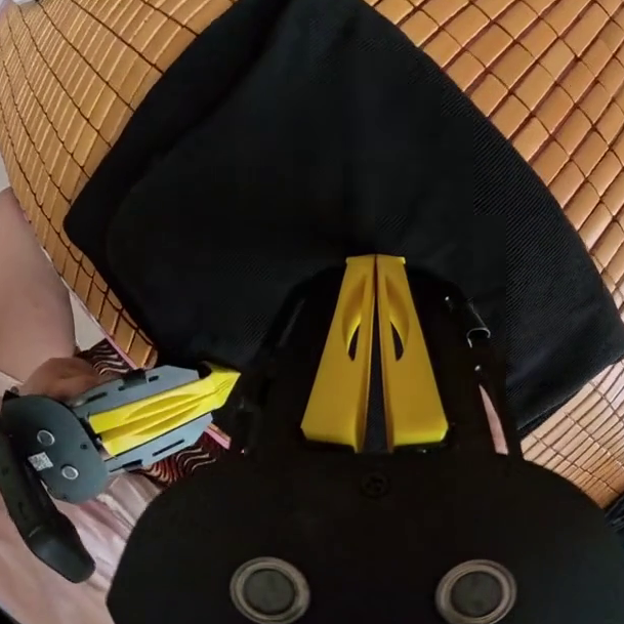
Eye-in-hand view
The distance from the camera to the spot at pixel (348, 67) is 13.0 cm.
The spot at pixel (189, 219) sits 18.6 cm from the camera.
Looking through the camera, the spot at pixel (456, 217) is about 15.1 cm away.
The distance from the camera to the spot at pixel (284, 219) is 17.7 cm.
